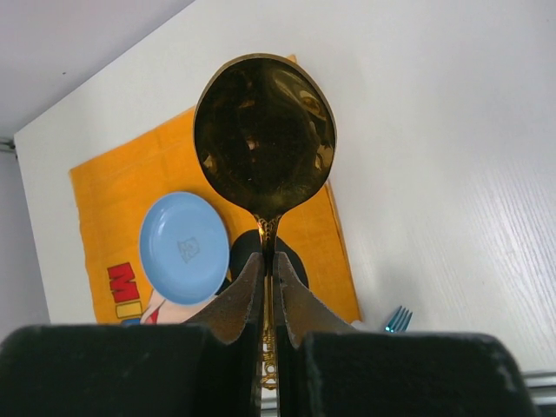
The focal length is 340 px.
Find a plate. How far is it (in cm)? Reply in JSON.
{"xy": [184, 247], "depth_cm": 61.7}
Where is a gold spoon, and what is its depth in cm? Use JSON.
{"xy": [265, 130], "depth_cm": 11.3}
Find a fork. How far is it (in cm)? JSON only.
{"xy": [398, 323], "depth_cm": 46.2}
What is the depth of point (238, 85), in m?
0.10
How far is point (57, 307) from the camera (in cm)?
78.6
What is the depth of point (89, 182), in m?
0.73
